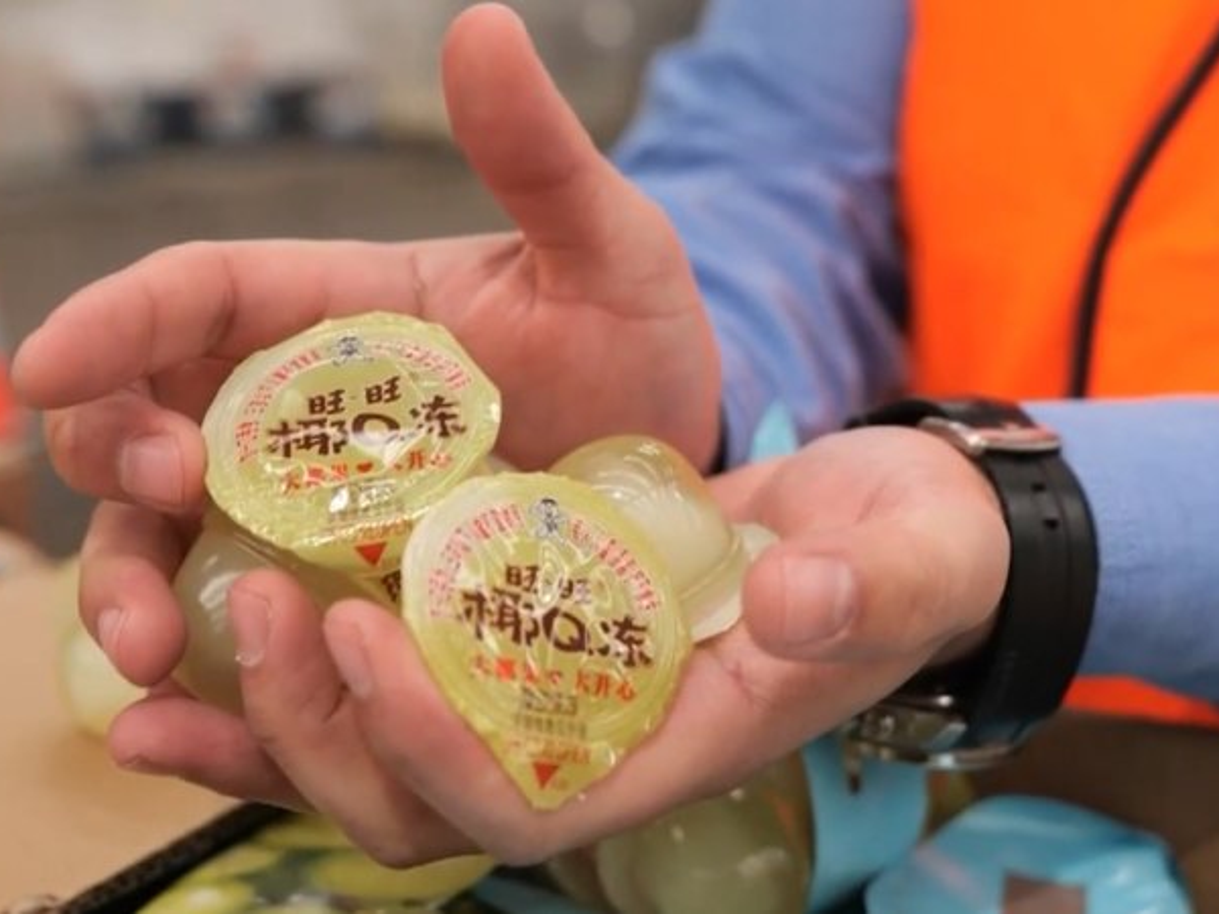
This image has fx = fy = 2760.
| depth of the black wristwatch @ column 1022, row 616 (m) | 0.54 |
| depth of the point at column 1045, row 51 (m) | 0.75 |
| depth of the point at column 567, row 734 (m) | 0.48 |
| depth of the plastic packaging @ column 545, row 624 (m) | 0.49 |
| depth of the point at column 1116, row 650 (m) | 0.57 |
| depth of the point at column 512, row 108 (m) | 0.53 |
